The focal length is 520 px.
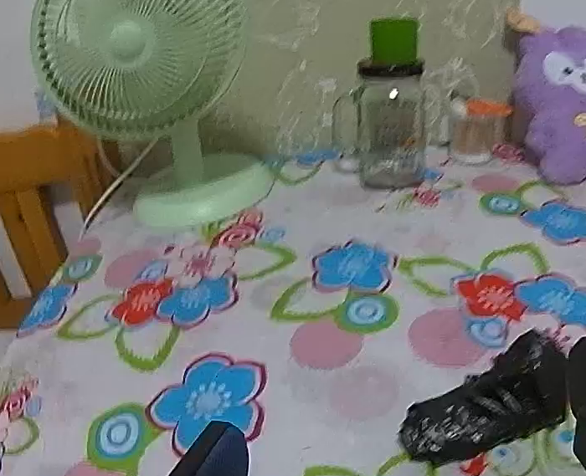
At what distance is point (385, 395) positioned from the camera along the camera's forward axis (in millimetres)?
312

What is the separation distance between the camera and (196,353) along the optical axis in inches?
14.82

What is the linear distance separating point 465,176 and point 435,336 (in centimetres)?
28.8

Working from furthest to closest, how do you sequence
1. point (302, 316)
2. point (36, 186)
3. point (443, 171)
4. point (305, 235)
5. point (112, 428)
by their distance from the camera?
point (36, 186) > point (443, 171) > point (305, 235) > point (302, 316) > point (112, 428)

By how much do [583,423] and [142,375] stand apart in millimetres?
340

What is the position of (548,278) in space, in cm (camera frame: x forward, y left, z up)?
(38.8, -21.0, -3.3)

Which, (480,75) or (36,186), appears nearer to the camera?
(480,75)

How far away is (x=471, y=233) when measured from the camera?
0.47m

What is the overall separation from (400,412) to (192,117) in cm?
33.8

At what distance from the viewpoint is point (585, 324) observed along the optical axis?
0.33 metres

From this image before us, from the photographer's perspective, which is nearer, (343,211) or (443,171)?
(343,211)

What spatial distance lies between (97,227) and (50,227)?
0.21 metres

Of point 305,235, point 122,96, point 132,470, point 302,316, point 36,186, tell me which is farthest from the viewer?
point 36,186

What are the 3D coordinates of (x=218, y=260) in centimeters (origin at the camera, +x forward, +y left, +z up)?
(48.7, 7.1, -2.0)

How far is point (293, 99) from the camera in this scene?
67.2 centimetres

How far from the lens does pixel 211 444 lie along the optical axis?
102 mm

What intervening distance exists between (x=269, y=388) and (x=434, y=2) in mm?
513

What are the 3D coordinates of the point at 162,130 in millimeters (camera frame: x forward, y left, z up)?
(492, 132, 104)

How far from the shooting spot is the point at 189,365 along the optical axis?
14.42 inches

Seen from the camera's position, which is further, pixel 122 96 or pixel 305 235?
pixel 305 235

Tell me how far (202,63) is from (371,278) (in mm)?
247

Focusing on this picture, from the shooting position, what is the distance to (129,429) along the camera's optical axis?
0.32 m

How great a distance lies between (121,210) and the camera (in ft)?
2.06
